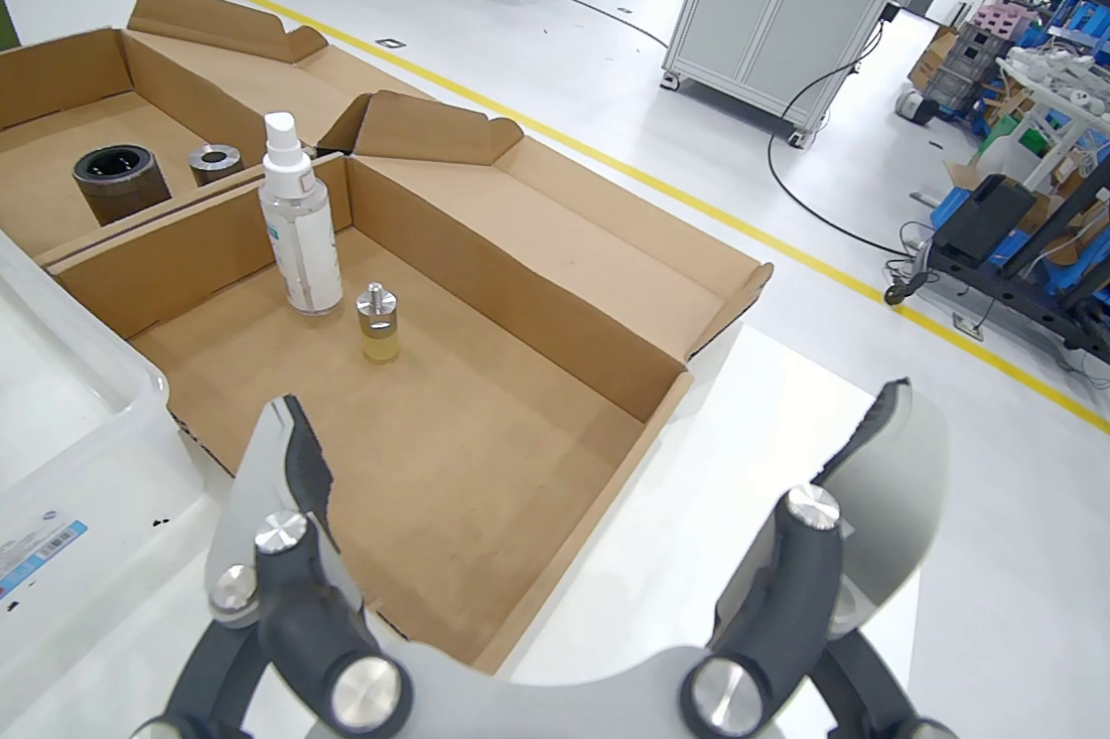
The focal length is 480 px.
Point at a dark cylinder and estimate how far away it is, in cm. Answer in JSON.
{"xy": [122, 179], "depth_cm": 31.0}
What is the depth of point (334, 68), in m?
0.619
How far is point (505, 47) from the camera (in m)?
2.580
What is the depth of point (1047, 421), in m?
1.533
